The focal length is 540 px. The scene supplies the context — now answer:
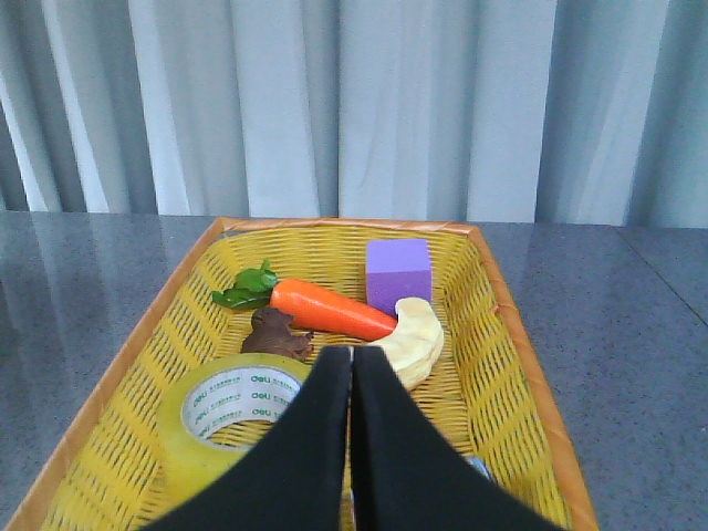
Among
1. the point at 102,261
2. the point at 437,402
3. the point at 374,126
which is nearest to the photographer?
the point at 437,402

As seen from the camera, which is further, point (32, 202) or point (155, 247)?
point (32, 202)

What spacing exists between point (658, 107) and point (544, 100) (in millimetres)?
152

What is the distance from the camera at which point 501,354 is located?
40.8 centimetres

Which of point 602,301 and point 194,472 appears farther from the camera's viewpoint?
point 602,301

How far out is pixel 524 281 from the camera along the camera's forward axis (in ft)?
1.99

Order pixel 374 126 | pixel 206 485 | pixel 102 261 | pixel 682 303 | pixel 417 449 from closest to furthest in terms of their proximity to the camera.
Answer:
pixel 417 449, pixel 206 485, pixel 682 303, pixel 102 261, pixel 374 126

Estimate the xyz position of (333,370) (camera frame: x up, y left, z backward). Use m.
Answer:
(-0.021, 0.003, -0.099)

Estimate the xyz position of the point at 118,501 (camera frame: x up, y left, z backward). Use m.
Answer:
(-0.145, 0.135, -0.320)

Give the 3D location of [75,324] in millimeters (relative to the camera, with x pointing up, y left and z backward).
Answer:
(-69, 263, -527)

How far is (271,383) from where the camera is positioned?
0.39 meters

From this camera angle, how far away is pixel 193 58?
69.8 cm

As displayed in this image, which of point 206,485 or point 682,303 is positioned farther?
point 682,303

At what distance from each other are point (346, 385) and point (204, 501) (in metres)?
0.04

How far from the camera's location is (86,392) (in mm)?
443

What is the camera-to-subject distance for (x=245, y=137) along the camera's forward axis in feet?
2.34

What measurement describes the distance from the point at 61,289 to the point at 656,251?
0.69 metres

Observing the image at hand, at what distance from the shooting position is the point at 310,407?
86mm

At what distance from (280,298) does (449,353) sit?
15.8cm

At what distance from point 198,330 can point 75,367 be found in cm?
11.2

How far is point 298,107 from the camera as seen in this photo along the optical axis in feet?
2.25

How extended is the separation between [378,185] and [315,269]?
19.7 centimetres

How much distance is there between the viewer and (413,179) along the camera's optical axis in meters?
0.72
